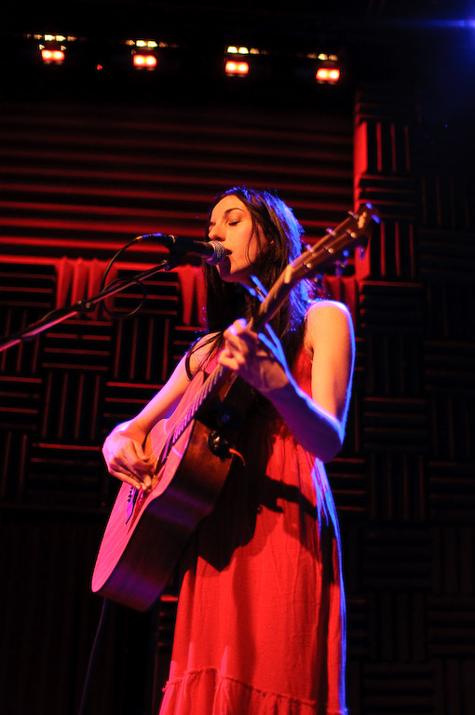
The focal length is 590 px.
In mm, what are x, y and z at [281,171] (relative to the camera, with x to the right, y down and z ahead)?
(319, -1341, 4289)

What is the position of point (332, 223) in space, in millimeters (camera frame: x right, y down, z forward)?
(664, -939, 4176)

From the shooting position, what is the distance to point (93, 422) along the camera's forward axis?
11.8 feet

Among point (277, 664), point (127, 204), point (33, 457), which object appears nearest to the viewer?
point (277, 664)

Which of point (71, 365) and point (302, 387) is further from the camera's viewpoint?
point (71, 365)

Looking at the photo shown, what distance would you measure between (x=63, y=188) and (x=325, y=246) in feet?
10.8

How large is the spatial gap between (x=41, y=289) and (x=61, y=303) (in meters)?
0.15

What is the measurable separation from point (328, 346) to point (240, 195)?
31.0 inches

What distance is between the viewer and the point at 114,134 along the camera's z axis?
4293 millimetres

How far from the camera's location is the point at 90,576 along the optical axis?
11.1ft

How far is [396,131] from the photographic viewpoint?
13.5ft

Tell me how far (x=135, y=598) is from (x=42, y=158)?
342 centimetres

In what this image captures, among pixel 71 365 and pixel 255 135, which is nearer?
pixel 71 365

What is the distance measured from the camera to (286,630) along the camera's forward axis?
1.45 metres

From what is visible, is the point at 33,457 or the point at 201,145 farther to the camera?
the point at 201,145

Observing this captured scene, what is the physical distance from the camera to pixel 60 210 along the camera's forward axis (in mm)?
4152

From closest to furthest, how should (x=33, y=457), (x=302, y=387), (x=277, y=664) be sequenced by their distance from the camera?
(x=277, y=664) < (x=302, y=387) < (x=33, y=457)

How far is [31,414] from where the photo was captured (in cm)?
360

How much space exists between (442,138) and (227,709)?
157 inches

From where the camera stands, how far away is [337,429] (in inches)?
58.1

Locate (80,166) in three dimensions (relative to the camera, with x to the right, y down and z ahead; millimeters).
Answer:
(-1123, -1369, 4250)

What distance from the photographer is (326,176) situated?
4.30m

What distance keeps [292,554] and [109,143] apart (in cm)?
358
